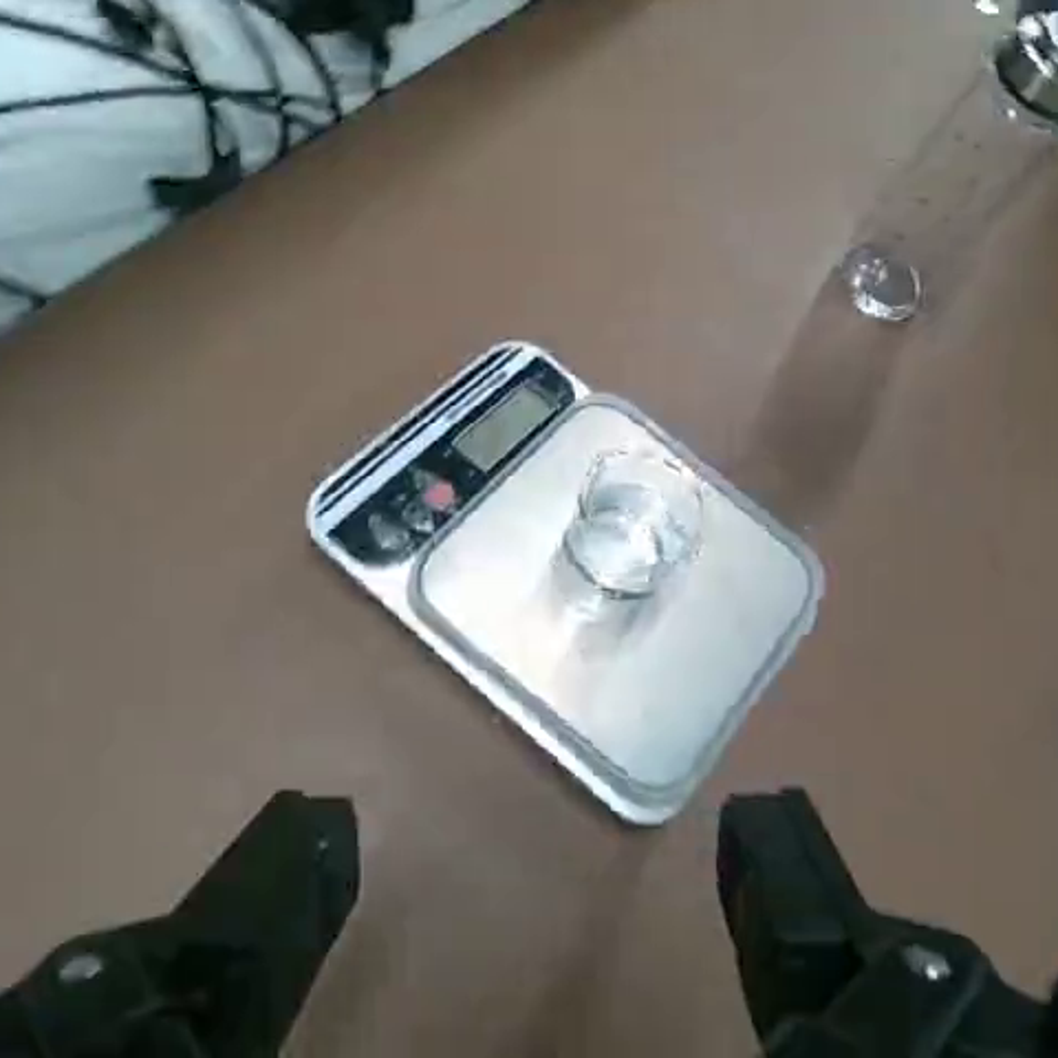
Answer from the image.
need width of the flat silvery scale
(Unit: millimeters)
201
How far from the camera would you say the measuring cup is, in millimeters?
385
